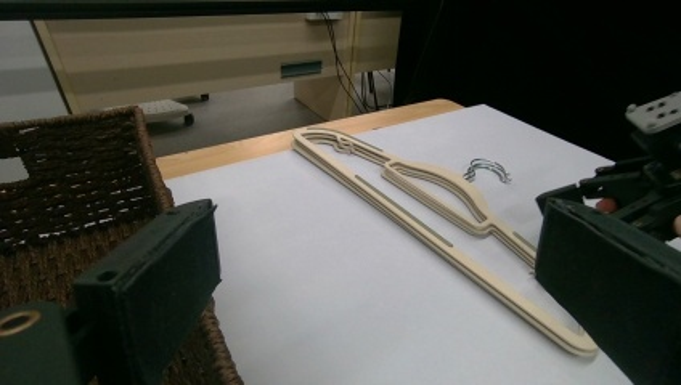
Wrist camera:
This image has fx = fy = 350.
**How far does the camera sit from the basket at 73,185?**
about 316 mm

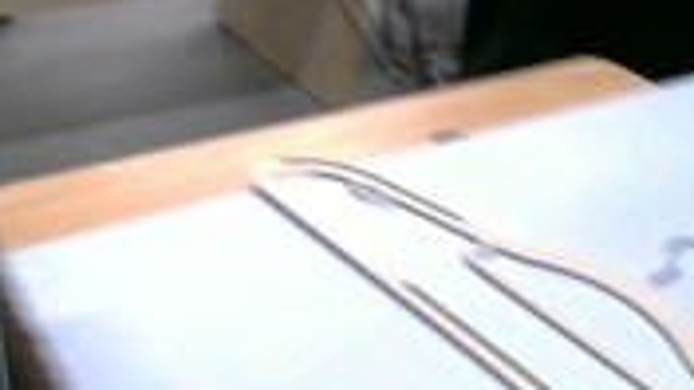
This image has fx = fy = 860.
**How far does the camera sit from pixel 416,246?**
about 499 mm

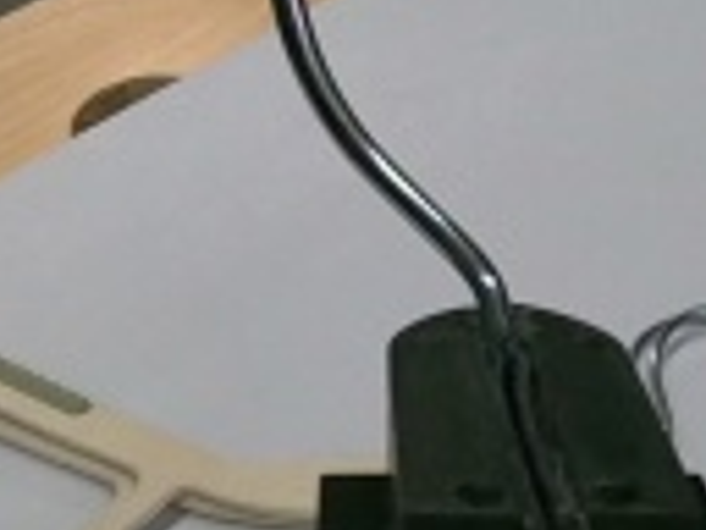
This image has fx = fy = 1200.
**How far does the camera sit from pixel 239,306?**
about 294 mm

